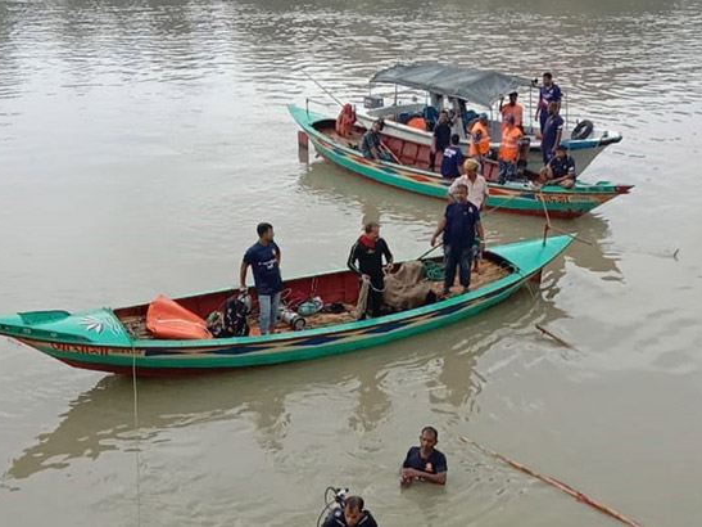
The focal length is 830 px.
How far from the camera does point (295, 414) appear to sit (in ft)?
31.8

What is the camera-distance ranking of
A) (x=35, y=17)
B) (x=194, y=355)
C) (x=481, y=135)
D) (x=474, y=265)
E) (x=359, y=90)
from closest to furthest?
1. (x=194, y=355)
2. (x=474, y=265)
3. (x=481, y=135)
4. (x=359, y=90)
5. (x=35, y=17)

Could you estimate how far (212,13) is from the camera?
1826 inches

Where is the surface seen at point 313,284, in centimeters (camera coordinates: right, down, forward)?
(-51, 29, 1146)

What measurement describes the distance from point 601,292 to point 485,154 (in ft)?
14.2

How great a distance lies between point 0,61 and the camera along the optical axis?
32.4 meters

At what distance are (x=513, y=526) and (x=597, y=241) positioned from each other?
807 cm

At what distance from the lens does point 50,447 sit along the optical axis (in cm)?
904

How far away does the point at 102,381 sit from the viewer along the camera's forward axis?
1018 cm

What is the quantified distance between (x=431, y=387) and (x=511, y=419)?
1.13 metres

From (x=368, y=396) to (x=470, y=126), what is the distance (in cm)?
910

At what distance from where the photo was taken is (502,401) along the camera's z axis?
9.97m

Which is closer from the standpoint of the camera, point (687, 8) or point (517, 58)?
point (517, 58)

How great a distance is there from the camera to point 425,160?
58.2ft

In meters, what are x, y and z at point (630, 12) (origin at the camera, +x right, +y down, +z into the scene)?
(14.88, -13.35, 44.71)

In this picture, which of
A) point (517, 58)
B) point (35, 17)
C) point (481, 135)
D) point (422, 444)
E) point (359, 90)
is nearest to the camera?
point (422, 444)

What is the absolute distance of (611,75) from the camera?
28689 mm

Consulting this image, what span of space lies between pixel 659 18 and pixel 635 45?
374 inches

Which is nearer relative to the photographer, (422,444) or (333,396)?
(422,444)

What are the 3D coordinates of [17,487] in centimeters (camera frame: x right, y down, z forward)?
(-340, 228, 841)

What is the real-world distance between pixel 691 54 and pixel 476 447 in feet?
91.8

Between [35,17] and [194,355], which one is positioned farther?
[35,17]

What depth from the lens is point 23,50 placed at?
3472 centimetres
